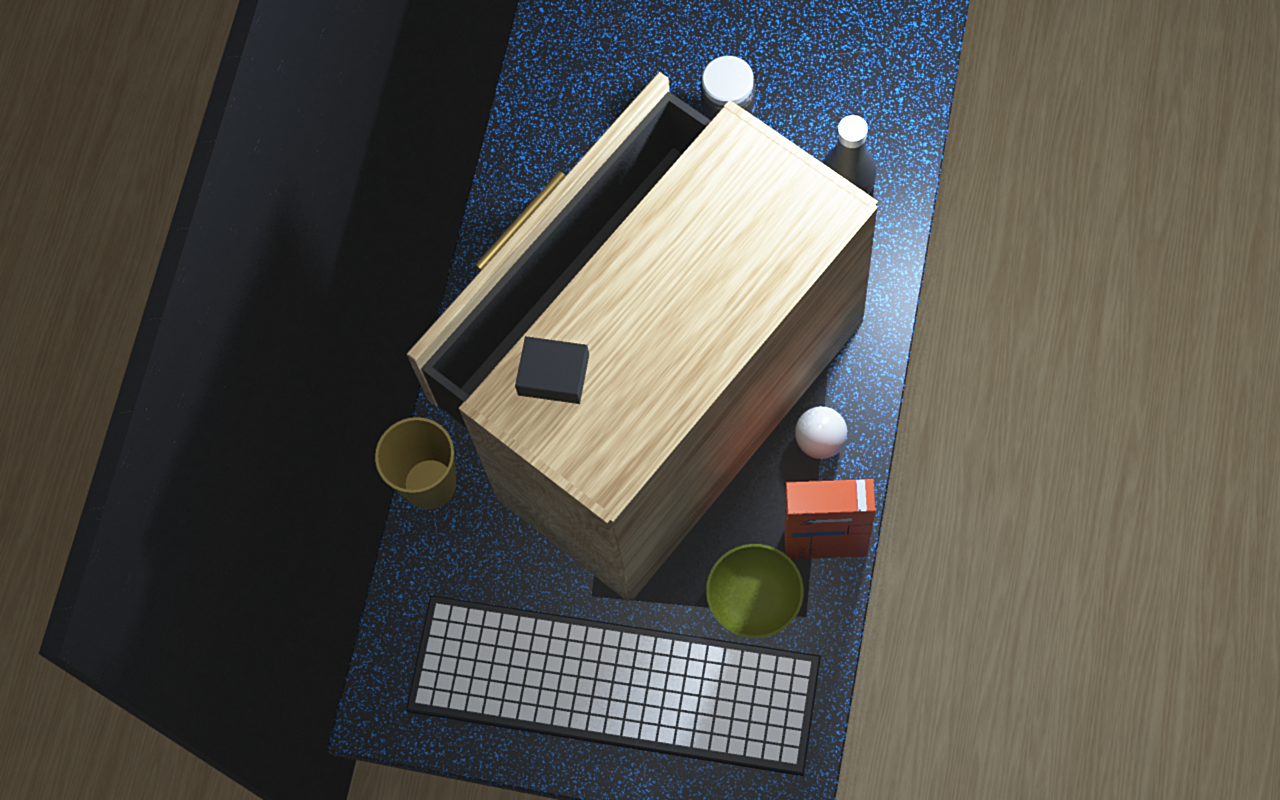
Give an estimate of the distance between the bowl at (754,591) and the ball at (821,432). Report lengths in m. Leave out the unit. 0.2
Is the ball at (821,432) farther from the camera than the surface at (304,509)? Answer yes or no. no
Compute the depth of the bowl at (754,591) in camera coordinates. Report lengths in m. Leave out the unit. 2.2
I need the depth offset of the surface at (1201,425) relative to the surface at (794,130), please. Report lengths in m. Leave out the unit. 0.8
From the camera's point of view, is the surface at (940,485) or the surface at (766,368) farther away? surface at (940,485)
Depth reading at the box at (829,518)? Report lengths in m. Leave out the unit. 2.0
